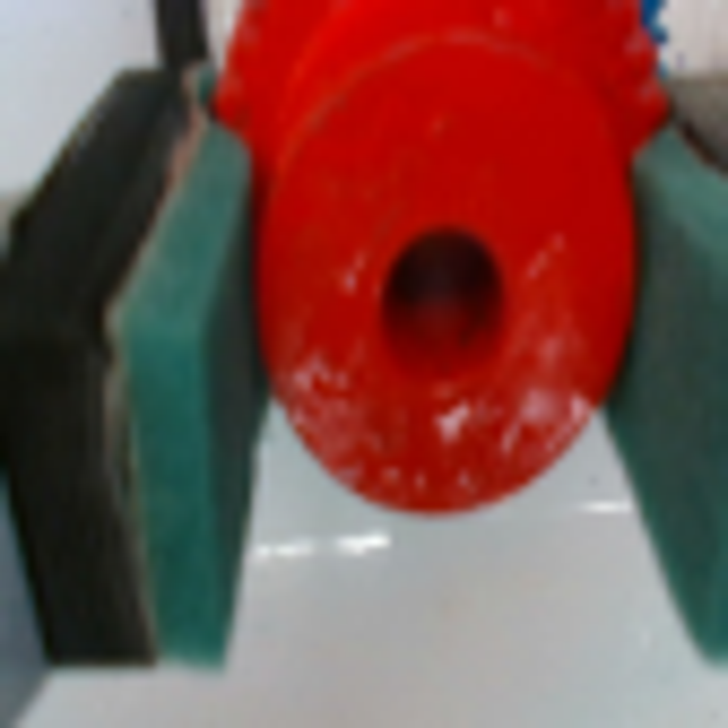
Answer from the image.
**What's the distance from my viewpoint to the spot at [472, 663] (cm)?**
It's about 32 centimeters away.

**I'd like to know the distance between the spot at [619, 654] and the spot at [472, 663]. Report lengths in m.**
That's roughly 0.08 meters.

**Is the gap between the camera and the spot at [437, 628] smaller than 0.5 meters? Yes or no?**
yes

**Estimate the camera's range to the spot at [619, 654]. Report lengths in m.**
Somewhere near 0.32 meters.

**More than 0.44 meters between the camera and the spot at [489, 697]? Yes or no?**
no

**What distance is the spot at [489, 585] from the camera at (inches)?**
Roughly 12 inches from the viewpoint.

